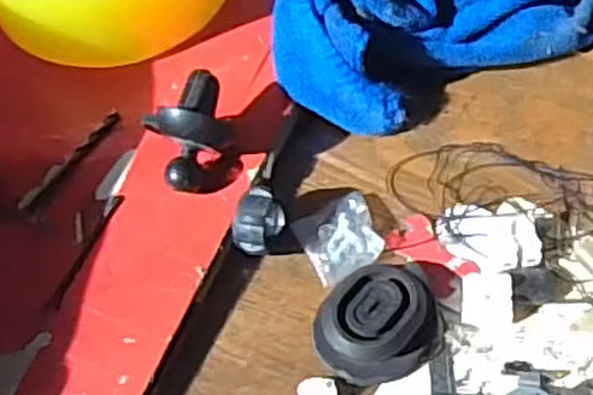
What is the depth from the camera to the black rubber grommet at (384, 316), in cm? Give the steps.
Edge pixels: (377, 260), (376, 387)
Physical size across the view ≈ 5.0 cm
Size in pixels = √((377 − 376)² + (387 − 260)²) = 127 px
Focal length ≈ 820 px
Distance from the camera = focal length × physical size ÷ size in pixels = 820 × 5.0 ÷ 127 = 32.3 cm
